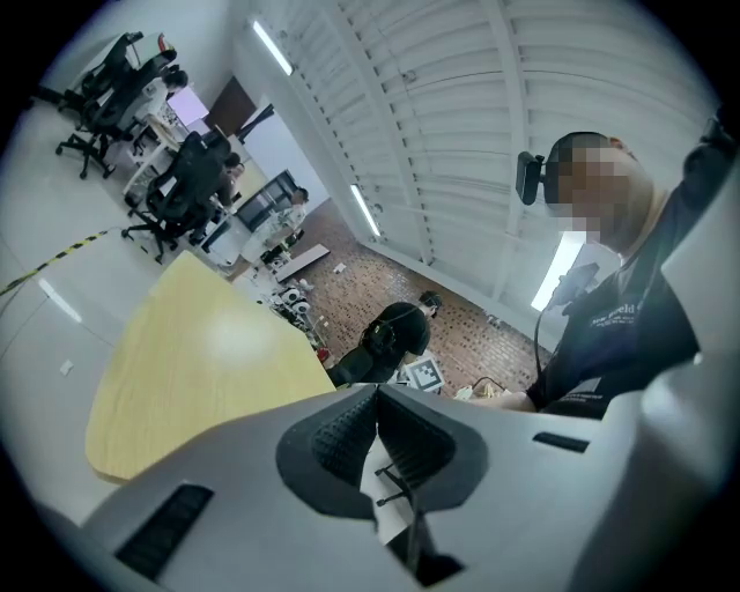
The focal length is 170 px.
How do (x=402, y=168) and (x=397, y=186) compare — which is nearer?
(x=402, y=168)

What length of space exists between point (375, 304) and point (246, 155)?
5.49 metres

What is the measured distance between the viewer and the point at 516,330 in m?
2.15

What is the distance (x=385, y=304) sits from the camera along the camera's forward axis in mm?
3371

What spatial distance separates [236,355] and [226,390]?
0.11m

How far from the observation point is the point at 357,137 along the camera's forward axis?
2262 millimetres

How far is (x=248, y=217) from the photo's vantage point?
6248 millimetres

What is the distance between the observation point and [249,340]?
0.40m

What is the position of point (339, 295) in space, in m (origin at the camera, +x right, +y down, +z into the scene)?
(-0.775, -0.031, 3.999)

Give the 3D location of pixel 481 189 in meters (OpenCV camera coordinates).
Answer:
(1.245, -1.237, 1.623)

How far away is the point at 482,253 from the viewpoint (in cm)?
235.3

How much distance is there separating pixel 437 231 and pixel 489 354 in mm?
2131

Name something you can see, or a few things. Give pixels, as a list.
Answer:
- table (195, 370)

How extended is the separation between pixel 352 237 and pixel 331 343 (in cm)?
336.6

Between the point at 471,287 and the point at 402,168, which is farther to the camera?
the point at 471,287

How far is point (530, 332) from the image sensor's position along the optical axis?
202.9 cm

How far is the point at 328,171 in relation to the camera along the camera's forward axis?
10.586ft

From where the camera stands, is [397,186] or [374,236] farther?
[374,236]
